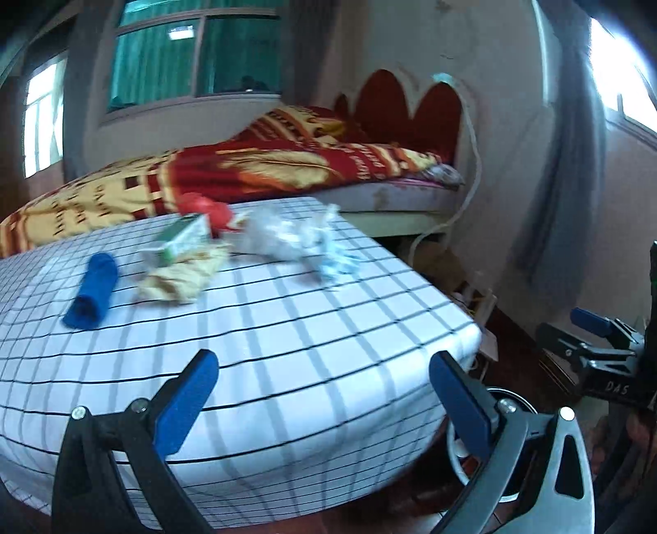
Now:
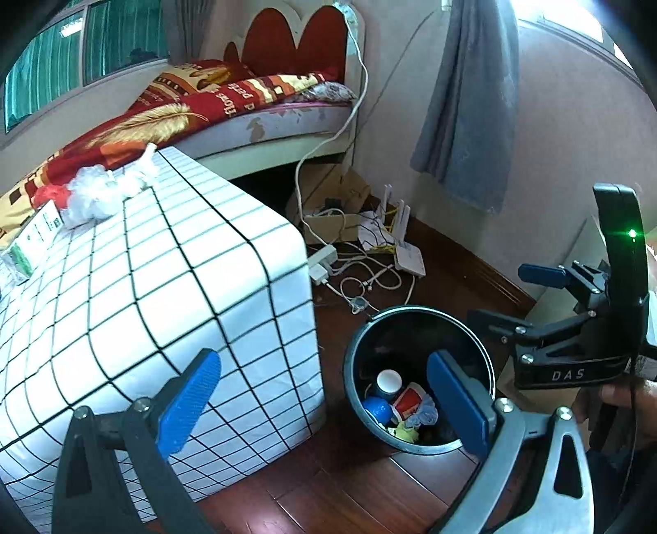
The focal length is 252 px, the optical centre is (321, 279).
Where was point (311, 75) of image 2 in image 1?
[430, 154]
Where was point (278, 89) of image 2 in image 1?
[404, 164]
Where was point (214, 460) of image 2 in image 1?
[319, 491]
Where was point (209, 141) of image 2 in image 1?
[341, 199]
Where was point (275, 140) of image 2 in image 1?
[394, 212]
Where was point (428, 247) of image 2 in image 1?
[504, 335]
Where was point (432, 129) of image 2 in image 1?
[530, 230]
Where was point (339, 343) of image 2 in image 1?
hidden
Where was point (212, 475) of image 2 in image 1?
[300, 505]
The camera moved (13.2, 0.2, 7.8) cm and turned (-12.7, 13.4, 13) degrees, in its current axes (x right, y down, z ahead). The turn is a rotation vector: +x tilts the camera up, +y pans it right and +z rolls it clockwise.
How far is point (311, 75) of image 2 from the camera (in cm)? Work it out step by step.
Match in image 1: (430, 154)
Lens distortion: too large to triangulate
Depth by eye ≈ 66.0 cm
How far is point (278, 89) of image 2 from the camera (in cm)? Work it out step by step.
Match in image 1: (404, 164)
Lens distortion: too large to triangulate
Depth by eye ≈ 60.9 cm
